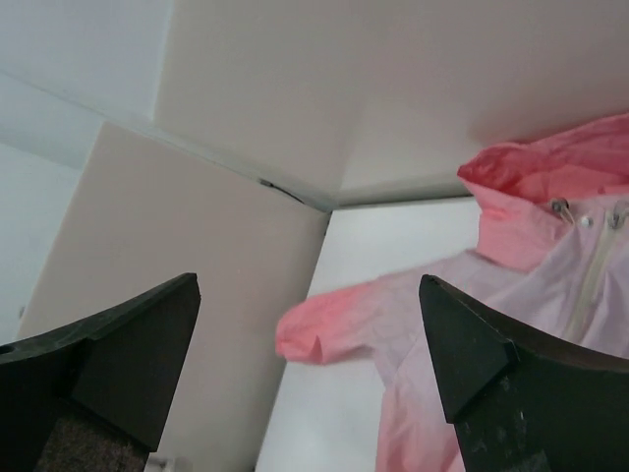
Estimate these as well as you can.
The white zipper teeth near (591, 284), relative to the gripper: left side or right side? right
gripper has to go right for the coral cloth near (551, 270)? yes
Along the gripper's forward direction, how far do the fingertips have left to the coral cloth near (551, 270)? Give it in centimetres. 15.3 centimetres along the approach axis.
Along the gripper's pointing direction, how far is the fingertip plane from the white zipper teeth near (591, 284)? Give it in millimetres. 125 millimetres from the fingertips.
